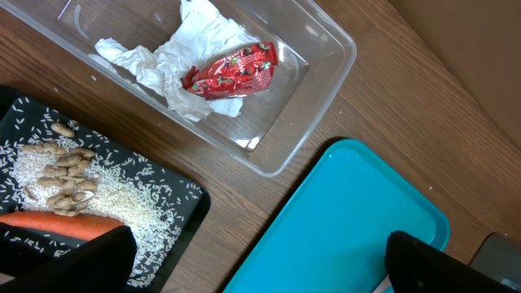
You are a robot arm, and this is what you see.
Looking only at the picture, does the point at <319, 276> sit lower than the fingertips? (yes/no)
Yes

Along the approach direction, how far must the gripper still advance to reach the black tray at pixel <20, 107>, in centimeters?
22.2 centimeters

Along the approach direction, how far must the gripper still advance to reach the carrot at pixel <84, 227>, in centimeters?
17.3 centimeters

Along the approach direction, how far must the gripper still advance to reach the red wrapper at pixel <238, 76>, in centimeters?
24.1 centimeters

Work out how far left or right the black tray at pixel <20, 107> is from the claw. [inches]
Left: 11.0 inches

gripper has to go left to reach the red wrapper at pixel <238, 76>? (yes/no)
Yes

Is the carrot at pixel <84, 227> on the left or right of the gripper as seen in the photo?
Left

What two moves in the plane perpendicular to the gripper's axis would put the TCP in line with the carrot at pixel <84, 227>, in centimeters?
Left: 21.7 centimeters and down: 15.7 centimeters

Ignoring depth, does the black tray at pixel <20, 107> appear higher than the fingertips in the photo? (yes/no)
Yes

